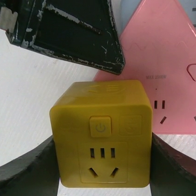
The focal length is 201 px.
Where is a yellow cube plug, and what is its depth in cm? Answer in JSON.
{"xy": [102, 134], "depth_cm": 11.3}
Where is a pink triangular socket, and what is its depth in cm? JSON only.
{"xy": [183, 93], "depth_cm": 17.4}
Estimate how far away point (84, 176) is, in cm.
12.6
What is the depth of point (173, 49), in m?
0.17
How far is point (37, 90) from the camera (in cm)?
23.6
